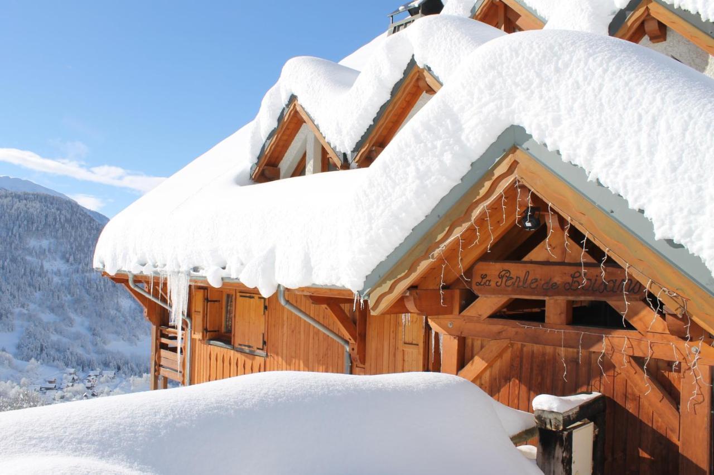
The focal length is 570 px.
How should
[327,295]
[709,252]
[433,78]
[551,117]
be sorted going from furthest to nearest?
[433,78], [327,295], [551,117], [709,252]

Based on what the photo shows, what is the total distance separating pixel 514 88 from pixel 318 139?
551 cm

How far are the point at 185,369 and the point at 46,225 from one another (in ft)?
104

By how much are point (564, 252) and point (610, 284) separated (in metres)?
0.44

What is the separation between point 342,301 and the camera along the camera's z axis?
6602 millimetres

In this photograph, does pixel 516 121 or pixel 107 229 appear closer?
pixel 516 121

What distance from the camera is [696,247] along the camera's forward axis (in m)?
2.66

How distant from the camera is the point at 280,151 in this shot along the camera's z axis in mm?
9062

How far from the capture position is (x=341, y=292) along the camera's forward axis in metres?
5.28

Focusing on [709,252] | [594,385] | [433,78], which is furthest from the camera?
[433,78]

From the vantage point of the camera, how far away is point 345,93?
7.99 meters

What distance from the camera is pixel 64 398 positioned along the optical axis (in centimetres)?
2005

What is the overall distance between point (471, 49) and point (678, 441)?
4.59 m

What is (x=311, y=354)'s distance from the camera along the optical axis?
8.03m

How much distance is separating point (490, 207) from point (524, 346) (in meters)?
1.46

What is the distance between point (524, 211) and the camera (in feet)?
12.9

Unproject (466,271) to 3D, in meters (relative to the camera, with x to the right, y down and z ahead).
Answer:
(0.84, 0.26, 4.36)

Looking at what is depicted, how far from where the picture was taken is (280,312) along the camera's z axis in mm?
8586

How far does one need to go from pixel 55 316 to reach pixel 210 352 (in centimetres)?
2634

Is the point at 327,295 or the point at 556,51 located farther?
the point at 327,295

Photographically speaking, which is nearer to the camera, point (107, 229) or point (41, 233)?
point (107, 229)

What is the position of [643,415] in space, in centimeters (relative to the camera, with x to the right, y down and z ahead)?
(196, 122, 389)

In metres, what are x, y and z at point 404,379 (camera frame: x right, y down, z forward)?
(0.26, 0.79, 3.16)
